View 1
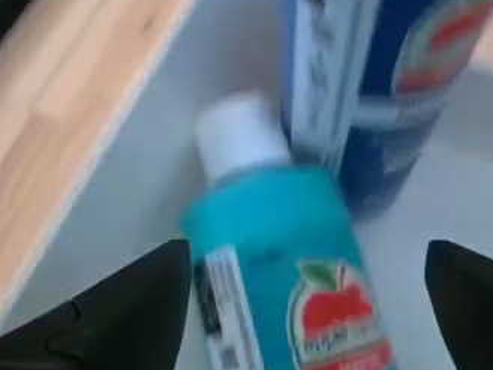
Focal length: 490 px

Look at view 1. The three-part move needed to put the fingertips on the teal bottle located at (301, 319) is 2 mm left, 14 mm down and 1 mm back.
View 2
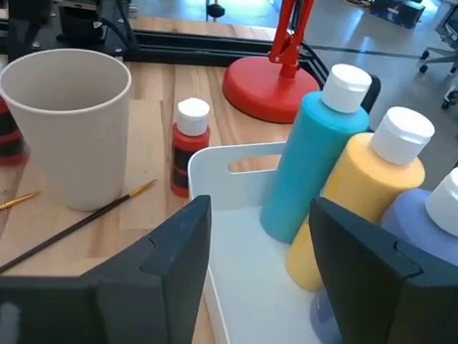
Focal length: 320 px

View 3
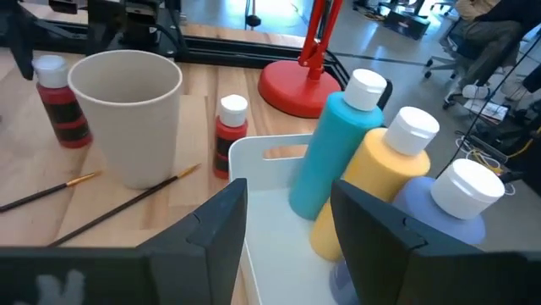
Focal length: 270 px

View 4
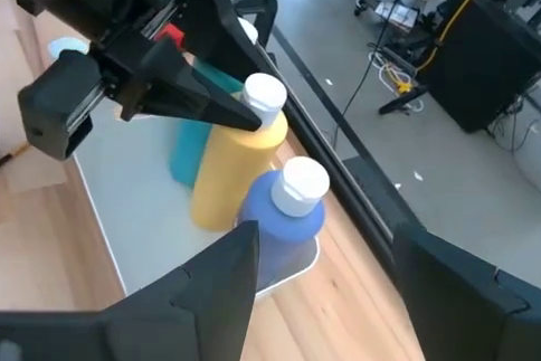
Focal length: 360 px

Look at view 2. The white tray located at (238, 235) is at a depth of 302 mm.
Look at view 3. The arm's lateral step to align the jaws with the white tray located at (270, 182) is 8 mm left.
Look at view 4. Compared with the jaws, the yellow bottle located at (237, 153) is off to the left.
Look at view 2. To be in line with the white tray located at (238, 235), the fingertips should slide 8 mm left.
